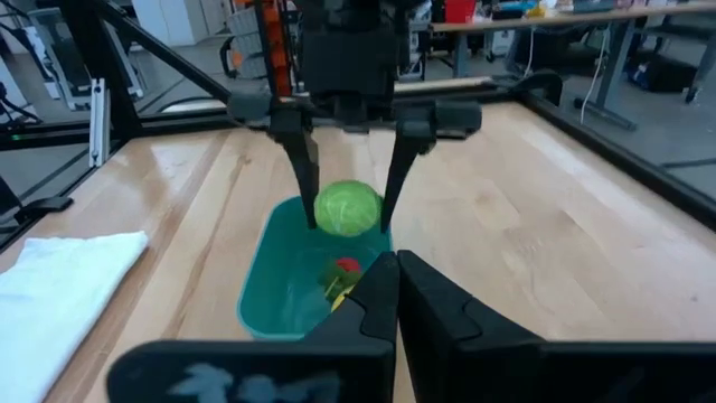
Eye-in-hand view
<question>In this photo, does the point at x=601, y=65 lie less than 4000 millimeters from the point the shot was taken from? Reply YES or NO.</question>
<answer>YES.</answer>
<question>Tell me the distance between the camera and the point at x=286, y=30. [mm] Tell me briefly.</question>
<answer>Maybe 2302 millimeters.</answer>
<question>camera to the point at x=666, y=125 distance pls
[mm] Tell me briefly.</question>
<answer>Approximately 2682 millimeters.</answer>
